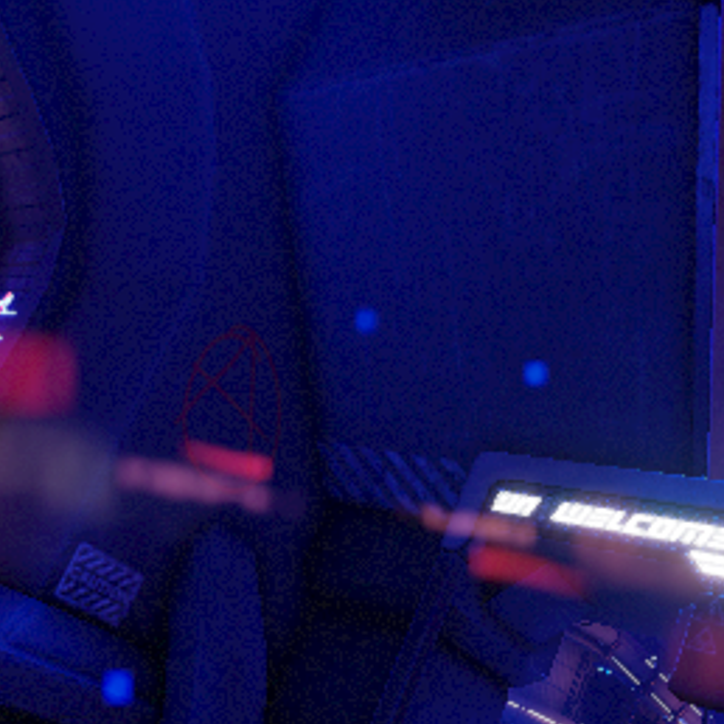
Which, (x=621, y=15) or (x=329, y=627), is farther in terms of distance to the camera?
(x=329, y=627)

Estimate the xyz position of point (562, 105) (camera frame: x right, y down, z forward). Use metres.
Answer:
(1.80, -2.22, 8.57)

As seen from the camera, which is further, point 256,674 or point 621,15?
point 256,674

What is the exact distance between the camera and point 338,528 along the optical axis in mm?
11444

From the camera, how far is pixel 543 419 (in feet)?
30.5

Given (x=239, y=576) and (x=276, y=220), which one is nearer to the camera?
(x=239, y=576)

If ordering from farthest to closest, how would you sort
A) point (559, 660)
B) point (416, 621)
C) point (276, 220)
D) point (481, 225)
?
point (559, 660) > point (276, 220) > point (481, 225) > point (416, 621)

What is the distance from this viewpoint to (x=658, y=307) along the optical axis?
8.29m

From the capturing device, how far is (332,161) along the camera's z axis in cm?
1049

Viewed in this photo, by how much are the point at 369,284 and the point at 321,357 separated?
4.09ft

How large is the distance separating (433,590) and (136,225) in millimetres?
5947

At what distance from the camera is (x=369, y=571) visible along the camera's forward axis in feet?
35.4

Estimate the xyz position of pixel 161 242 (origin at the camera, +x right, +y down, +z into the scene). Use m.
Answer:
(-2.32, -1.28, 10.71)

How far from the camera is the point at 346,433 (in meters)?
11.2

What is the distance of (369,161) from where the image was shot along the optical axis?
10.1 m

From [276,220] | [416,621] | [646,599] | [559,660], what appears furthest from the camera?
[559,660]

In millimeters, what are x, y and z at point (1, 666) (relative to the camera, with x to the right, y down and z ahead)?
(-3198, 2717, 7593)

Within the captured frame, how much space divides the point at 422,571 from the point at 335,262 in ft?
12.3

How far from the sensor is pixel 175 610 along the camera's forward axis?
31.3 ft

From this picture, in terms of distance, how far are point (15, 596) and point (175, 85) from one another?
580 cm

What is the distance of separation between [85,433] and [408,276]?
154 inches

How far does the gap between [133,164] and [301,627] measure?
611 centimetres

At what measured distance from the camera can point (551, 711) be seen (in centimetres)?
3376
